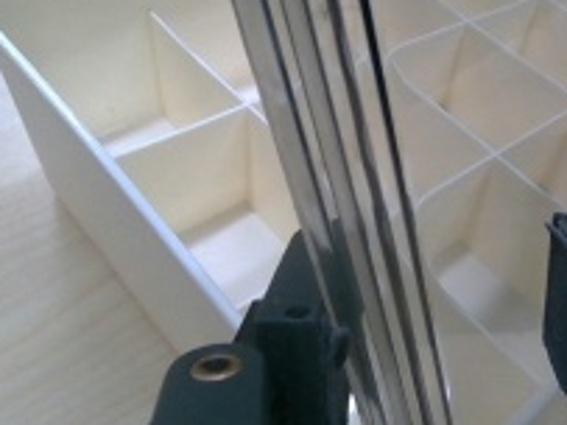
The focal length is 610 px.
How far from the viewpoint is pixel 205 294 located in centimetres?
10.9

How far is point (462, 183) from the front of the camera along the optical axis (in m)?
0.203

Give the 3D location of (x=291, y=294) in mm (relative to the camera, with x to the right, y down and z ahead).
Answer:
(1, 11, 83)

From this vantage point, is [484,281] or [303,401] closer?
[303,401]

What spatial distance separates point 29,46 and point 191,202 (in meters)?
0.071

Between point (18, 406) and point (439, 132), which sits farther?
point (439, 132)

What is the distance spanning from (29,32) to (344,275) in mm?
174

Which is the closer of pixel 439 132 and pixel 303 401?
pixel 303 401

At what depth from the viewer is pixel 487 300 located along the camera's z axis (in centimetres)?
21.6

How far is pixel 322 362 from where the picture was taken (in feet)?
0.248

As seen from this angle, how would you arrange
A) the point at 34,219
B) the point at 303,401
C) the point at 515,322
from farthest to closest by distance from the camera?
the point at 34,219 → the point at 515,322 → the point at 303,401

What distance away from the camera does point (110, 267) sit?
0.221m

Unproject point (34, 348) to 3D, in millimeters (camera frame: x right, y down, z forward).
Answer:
(-74, 42, 201)

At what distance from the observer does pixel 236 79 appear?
0.274 m

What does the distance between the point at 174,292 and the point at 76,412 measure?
67mm

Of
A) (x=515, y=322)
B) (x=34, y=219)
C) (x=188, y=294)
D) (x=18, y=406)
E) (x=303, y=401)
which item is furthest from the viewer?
(x=34, y=219)

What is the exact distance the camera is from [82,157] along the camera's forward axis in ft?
0.534

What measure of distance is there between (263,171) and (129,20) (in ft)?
0.244

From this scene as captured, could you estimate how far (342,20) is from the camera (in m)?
0.064

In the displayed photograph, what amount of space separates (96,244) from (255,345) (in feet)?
0.505

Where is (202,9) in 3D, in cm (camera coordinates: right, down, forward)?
(-3.0, -8.0, 25.1)

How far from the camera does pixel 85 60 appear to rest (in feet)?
0.756

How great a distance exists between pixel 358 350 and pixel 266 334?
1.2 cm
